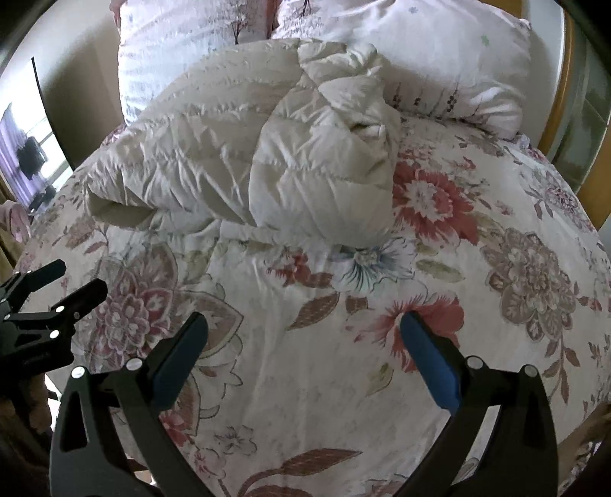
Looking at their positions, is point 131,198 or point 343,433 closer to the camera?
point 343,433

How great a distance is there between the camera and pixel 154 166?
123 mm

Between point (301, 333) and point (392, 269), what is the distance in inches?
3.18

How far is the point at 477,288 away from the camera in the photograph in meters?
0.15

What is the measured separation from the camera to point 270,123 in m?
0.14

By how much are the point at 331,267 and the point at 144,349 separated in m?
0.15

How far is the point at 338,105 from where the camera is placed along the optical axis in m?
0.15

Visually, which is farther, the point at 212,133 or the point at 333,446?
the point at 212,133

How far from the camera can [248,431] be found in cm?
10.3

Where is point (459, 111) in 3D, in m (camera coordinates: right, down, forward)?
(0.285, -0.255, 0.304)

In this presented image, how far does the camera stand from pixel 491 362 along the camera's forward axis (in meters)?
0.11

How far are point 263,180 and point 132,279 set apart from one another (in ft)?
0.51

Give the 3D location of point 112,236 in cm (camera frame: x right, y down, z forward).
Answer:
(-22.3, -1.5, 20.6)

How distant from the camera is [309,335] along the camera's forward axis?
13.9cm

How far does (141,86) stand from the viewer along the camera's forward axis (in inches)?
13.13

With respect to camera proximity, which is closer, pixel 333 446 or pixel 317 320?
pixel 333 446

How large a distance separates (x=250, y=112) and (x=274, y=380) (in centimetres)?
17.3

